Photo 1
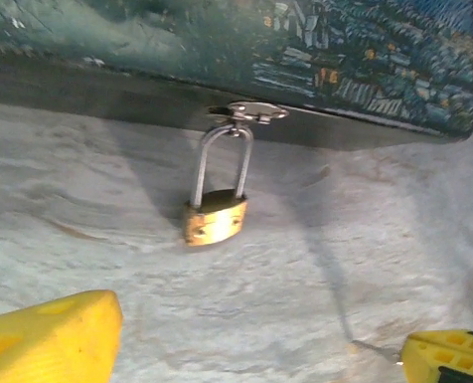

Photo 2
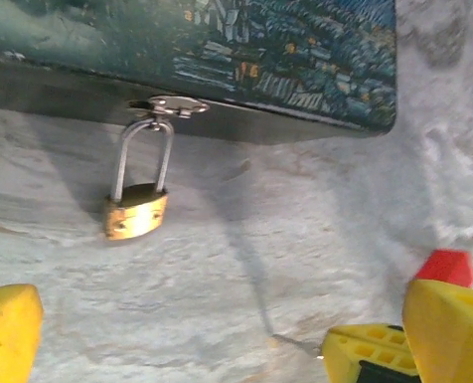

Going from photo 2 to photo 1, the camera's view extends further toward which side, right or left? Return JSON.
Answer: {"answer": "left"}
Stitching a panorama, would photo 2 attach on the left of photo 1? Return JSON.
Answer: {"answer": "no"}
